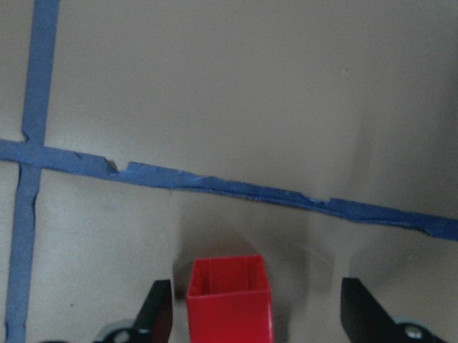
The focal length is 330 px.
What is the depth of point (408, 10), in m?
0.138
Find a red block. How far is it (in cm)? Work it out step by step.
Location: (230, 296)
Edge pixels: (186, 301), (271, 298)
Span in the image = sqrt((271 - 186)^2 + (301 - 298)^2) = 85 px
Actual span ≈ 3.1 cm
Depth = focal length * actual span / span in the image = 330 * 3.1 / 85 = 12.0 cm
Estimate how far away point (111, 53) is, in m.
0.138
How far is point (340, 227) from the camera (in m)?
0.151
